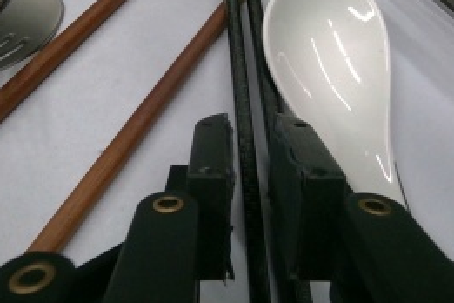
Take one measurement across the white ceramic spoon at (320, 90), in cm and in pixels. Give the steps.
True span ≈ 3.8 cm
Edge pixels: (280, 95), (391, 83)
Apparent span = √((391 − 280)² + (95 − 83)²) = 112 px
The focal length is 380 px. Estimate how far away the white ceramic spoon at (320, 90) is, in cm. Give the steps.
Distance = focal length × true span ÷ apparent span = 380 × 3.8 ÷ 112 = 12.9 cm
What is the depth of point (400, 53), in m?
0.14
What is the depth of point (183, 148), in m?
0.12
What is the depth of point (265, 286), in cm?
8.4
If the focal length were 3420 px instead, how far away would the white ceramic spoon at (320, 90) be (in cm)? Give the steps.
Distance = focal length × true span ÷ apparent span = 3420 × 3.8 ÷ 112 = 116.0 cm
